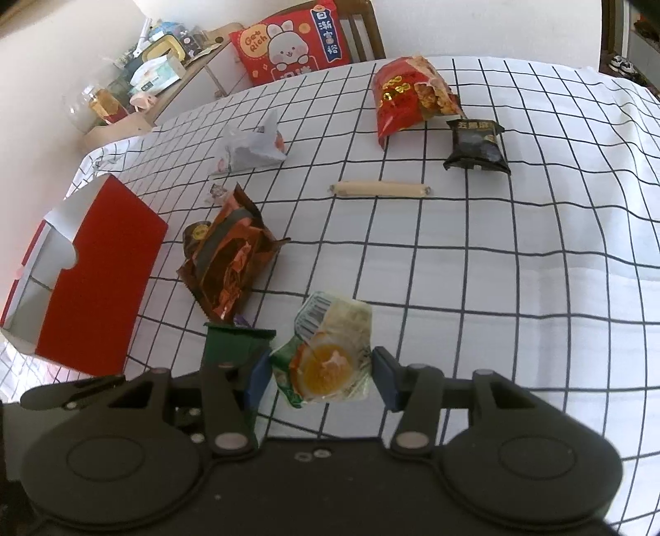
Give me the depth of the spot at 424,344.
Options: 7.2 in | 3.5 in
7.2 in
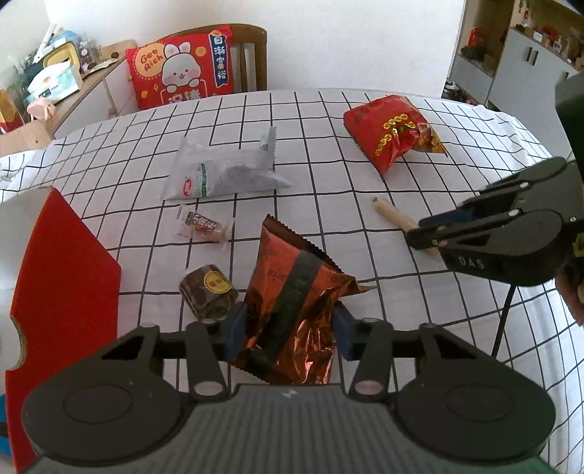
Give me the depth of the spot at 314,269.
Options: 5.8 in | 18.2 in | 12.4 in | 8.5 in
5.8 in
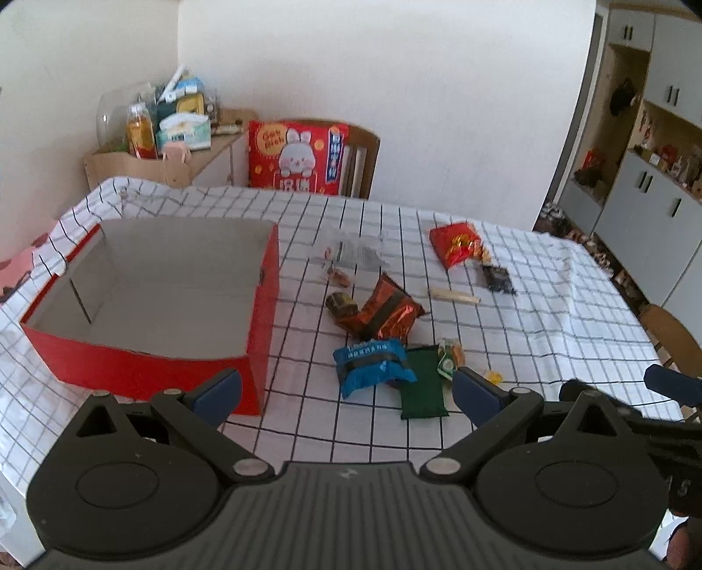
Give me the depth of the spot at 204,69.
Options: 142.8 in | 19.2 in | 37.5 in | 73.1 in
37.5 in
